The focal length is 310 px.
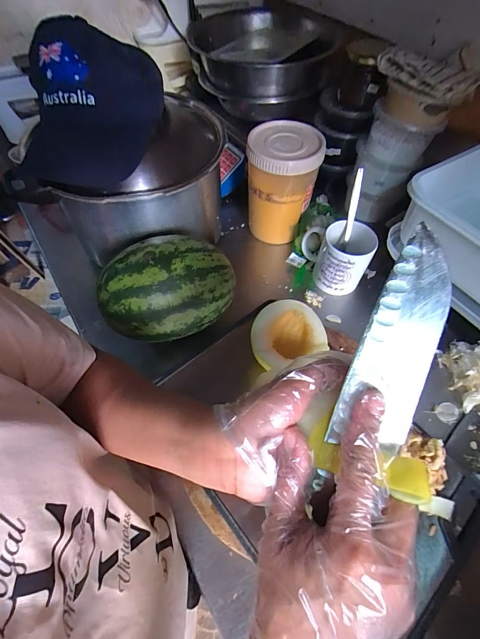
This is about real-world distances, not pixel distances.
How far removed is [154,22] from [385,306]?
0.819m

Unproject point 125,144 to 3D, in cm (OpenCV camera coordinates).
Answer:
(-14.7, -22.6, 39.7)

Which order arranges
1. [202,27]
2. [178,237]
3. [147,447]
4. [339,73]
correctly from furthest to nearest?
[202,27]
[339,73]
[178,237]
[147,447]

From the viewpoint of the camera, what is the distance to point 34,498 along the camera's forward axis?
0.158 metres

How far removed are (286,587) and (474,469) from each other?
0.353m

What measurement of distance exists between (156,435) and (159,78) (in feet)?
1.526

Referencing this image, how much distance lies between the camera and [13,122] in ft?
1.847

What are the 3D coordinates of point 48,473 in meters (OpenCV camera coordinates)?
(-0.105, 0.085, 0.169)

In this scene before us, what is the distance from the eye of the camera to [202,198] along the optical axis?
45.7cm

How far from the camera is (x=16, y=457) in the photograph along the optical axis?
15.8cm

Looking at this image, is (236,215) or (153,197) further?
(236,215)

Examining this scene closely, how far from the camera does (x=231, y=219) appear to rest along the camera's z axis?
2.088 ft

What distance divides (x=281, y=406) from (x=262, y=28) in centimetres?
81.4

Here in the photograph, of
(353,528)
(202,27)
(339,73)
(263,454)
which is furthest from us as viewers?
(202,27)

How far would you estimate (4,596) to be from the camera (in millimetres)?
139

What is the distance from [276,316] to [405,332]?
0.753ft

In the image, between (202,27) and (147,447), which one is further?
(202,27)

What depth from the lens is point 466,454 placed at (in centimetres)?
39.1

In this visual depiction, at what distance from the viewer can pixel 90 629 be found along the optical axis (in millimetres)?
193

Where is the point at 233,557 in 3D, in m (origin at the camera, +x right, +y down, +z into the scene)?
(-0.007, 0.261, 0.337)

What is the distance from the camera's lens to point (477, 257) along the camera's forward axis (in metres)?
0.356

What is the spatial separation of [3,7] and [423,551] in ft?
3.173
